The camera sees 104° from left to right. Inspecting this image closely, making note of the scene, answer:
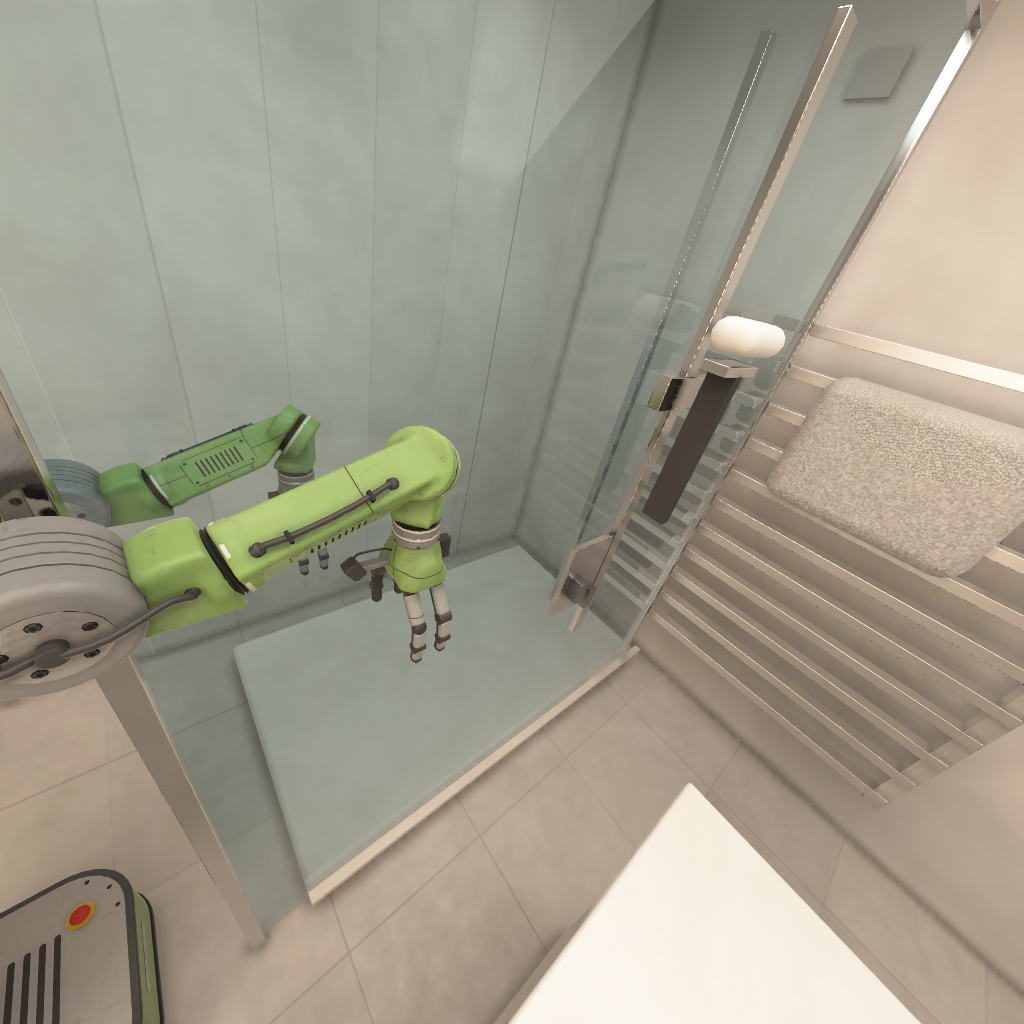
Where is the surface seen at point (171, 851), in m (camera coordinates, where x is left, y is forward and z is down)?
(1.022, 1.196, 1.019)

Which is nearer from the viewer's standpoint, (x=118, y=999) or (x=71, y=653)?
(x=71, y=653)

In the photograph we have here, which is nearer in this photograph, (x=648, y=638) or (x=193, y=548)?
(x=193, y=548)

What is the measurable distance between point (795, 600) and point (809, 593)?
0.237m

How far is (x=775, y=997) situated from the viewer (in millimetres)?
575

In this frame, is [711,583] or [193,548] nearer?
[193,548]

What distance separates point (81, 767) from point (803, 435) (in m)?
2.582

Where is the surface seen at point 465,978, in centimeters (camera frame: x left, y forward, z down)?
(13.0, 111.4, 130.4)

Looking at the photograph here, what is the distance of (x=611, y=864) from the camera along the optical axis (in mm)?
1402

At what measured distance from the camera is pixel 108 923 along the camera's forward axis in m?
0.903

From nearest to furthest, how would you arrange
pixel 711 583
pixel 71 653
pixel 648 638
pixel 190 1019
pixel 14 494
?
pixel 71 653 → pixel 14 494 → pixel 190 1019 → pixel 711 583 → pixel 648 638

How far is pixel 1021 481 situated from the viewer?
3.137 feet

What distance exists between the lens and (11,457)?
29.1cm

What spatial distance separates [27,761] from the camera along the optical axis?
51.01 inches

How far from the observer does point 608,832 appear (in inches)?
58.30

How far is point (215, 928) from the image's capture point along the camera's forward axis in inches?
43.00

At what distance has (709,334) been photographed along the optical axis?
81.4cm

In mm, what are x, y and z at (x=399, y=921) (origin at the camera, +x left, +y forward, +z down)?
(332, 1178, 1210)

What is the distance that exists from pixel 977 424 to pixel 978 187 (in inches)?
25.89

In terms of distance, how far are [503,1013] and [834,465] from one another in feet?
5.754

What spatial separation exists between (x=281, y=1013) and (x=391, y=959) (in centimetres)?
26.7

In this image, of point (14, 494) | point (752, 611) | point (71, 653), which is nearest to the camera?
point (71, 653)

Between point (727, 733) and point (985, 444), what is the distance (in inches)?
61.61
